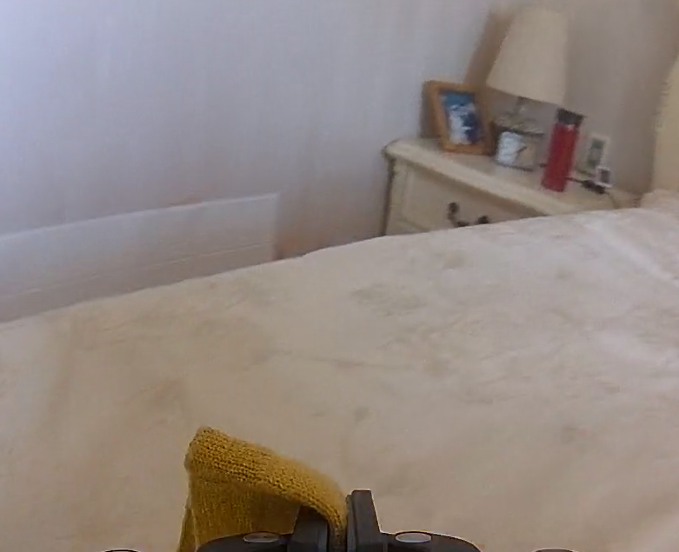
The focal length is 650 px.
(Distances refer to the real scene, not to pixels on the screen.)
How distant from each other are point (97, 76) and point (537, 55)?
3.486 feet

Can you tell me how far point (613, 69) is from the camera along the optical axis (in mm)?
1580

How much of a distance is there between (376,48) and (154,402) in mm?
1307

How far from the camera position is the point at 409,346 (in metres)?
0.53

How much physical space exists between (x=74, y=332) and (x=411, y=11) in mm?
1371

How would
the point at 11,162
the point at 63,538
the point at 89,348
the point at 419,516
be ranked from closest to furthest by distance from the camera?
the point at 63,538, the point at 419,516, the point at 89,348, the point at 11,162

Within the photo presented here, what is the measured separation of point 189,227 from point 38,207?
0.35m

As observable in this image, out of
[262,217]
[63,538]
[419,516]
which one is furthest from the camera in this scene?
[262,217]

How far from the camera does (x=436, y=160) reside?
155.6 cm

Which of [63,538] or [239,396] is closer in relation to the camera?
[63,538]

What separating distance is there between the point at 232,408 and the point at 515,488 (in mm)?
198

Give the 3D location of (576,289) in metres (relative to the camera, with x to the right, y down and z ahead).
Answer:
(0.254, 0.011, 0.663)

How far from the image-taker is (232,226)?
1432mm

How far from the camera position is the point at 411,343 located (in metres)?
0.53

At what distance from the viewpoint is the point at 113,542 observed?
1.020 feet

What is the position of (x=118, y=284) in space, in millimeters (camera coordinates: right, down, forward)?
(-456, 11, 1287)

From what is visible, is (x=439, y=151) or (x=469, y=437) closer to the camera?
(x=469, y=437)

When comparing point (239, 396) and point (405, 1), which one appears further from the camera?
point (405, 1)

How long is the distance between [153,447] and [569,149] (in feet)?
4.10

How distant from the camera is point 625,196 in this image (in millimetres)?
1541

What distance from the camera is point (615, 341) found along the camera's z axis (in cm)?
59.6

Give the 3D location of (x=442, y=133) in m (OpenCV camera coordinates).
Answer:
(0.263, -0.369, 1.622)

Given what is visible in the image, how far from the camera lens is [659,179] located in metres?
1.47
